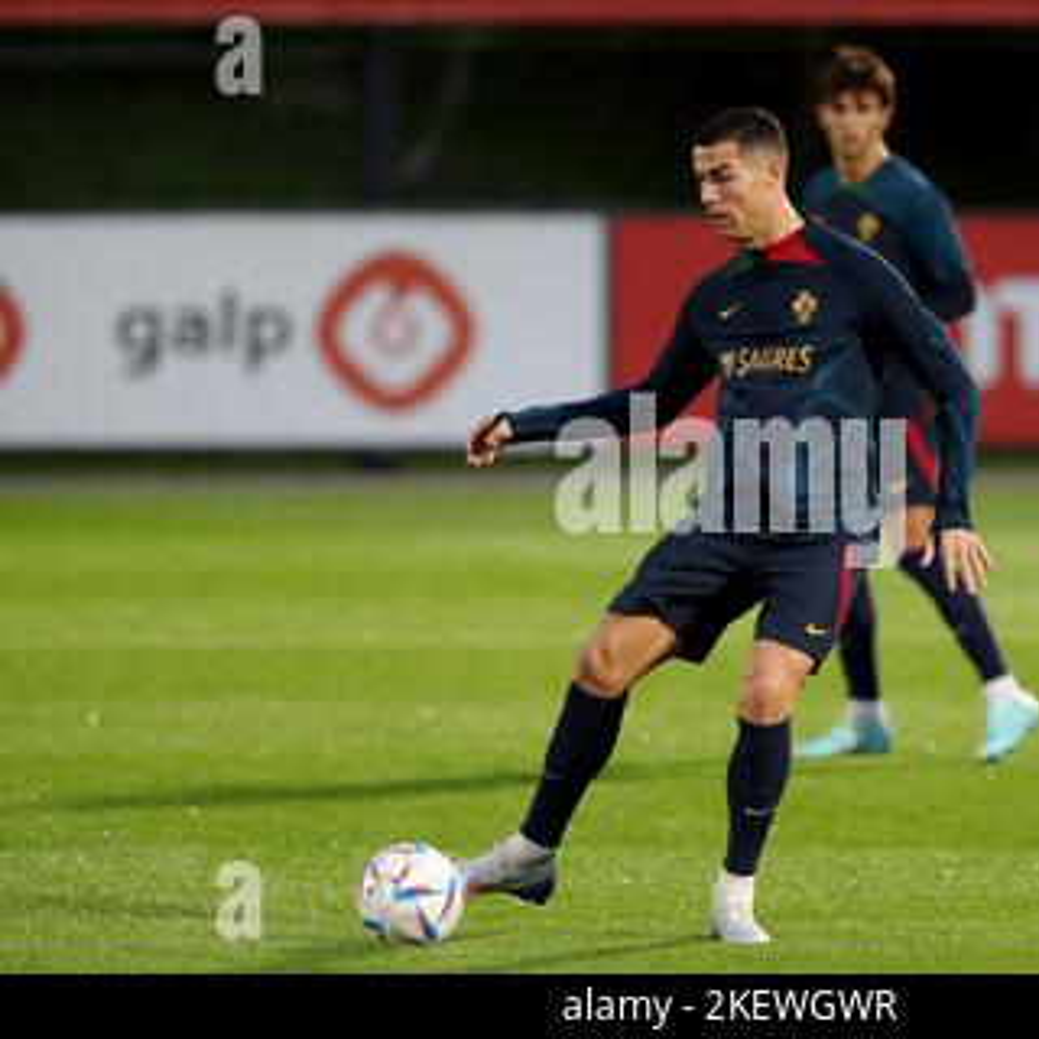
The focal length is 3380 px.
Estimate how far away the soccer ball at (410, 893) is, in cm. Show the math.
Opposite edges: (356, 893), (465, 893)
Physical size ≈ 28.4 cm
Size in the image = 465 - 356 = 109 px
Depth = focal length × physical size / size in the image = 3380 × 28.4 / 109 = 880.7 cm
